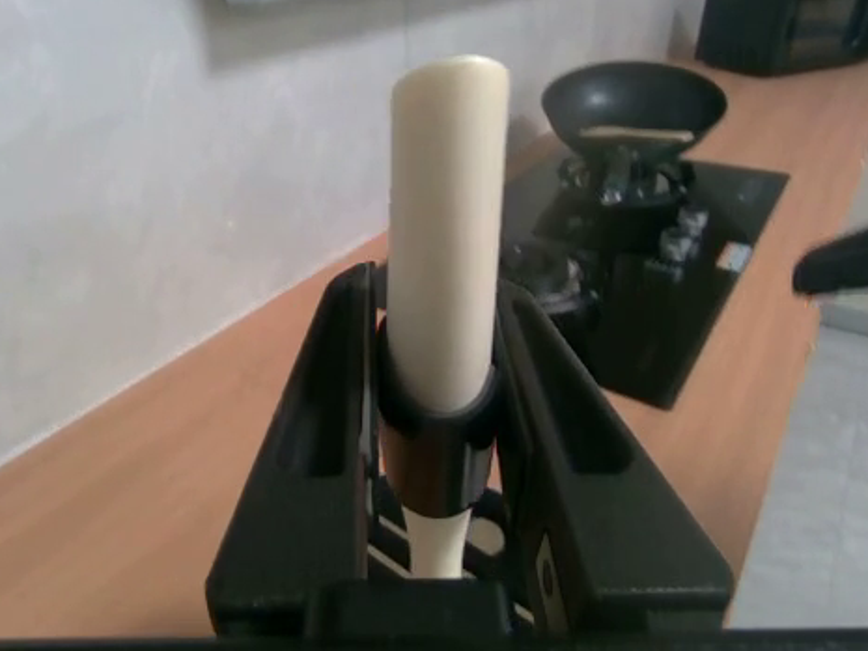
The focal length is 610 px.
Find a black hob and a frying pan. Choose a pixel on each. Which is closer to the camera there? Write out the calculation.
Black hob: at (630, 252), depth ≈ 82.9 cm
Frying pan: at (641, 107), depth ≈ 103.9 cm
Depths: 82.9 < 103.9
Closer: black hob
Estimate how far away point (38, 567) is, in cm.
46.5
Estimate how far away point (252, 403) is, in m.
0.626
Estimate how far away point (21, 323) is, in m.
0.560
